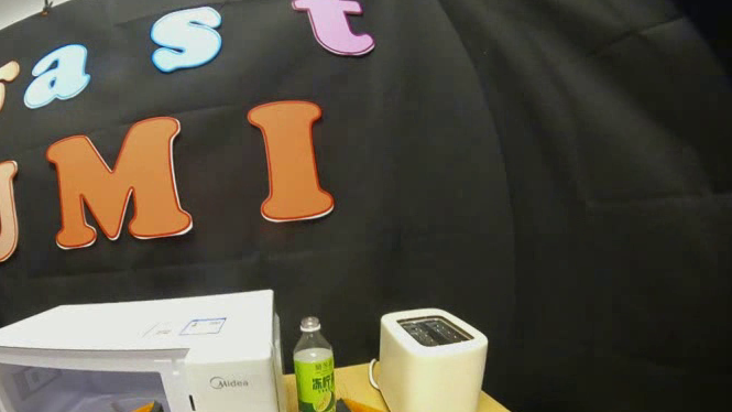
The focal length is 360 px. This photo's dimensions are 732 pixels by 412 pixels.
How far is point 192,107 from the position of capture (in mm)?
693

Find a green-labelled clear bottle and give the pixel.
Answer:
(312, 387)

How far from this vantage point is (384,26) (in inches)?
33.89

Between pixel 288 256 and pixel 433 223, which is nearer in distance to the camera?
pixel 288 256

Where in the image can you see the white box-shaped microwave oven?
(154, 387)

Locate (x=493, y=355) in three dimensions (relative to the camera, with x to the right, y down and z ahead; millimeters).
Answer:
(375, 419, 834)

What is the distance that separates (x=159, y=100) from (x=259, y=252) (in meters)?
0.46

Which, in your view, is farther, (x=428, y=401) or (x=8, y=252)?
(x=8, y=252)

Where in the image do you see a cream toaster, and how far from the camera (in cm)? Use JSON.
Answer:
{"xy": [430, 365], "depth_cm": 40.2}

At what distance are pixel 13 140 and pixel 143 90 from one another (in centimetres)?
39.9

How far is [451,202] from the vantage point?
2.735ft

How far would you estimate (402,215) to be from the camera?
0.80m

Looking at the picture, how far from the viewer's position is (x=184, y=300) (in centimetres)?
46.5

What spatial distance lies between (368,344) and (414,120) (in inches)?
23.41

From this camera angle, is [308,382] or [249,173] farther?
[249,173]

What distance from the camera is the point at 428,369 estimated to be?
0.40m

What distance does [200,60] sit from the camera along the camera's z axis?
0.71m

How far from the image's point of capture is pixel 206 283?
0.66 meters

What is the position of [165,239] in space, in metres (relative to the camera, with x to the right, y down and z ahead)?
(-0.416, 0.075, 0.647)

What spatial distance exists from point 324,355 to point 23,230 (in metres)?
0.78
